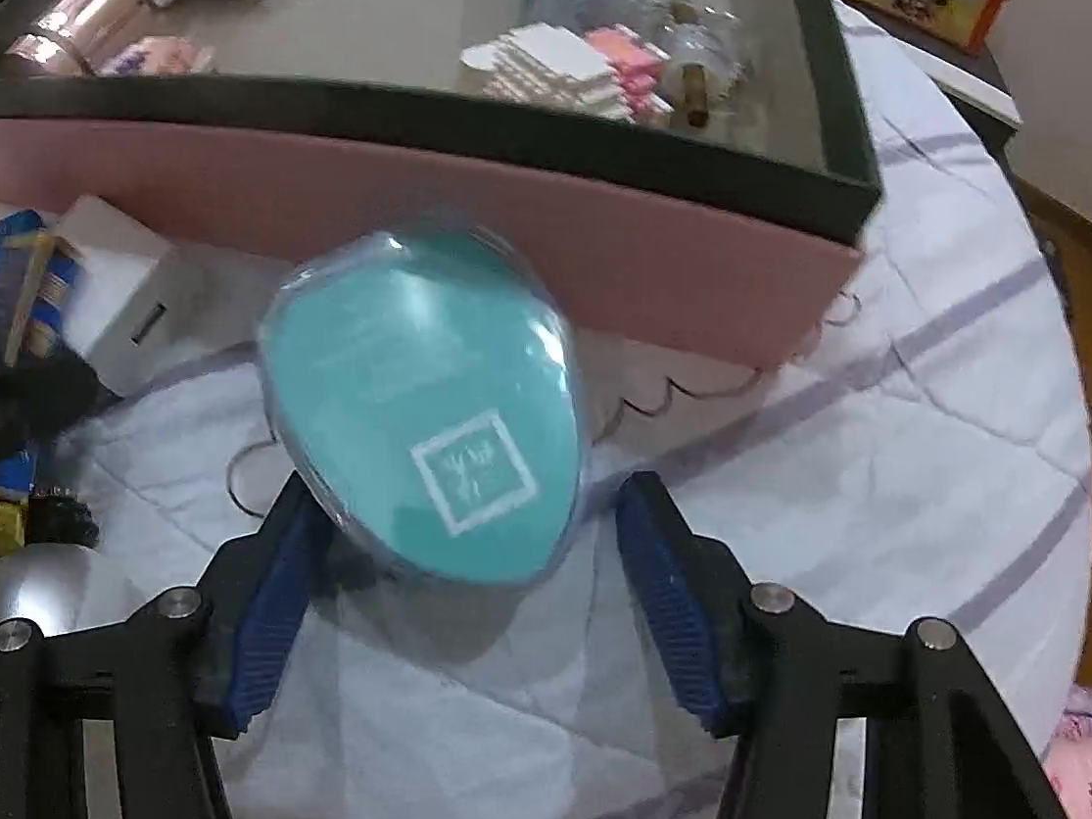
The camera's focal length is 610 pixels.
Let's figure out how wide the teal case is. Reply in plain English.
Measured across, the teal case comes to 5.0 cm.
